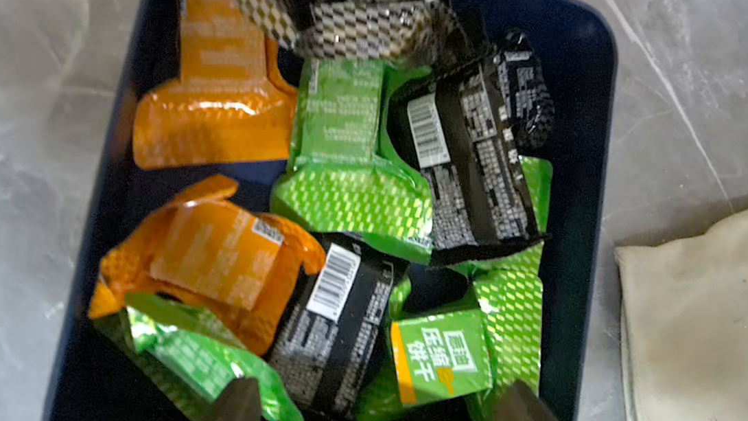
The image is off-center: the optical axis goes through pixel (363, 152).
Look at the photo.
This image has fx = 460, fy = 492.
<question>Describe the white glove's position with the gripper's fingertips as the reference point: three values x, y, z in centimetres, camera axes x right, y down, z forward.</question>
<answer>(22.0, 5.7, 18.5)</answer>
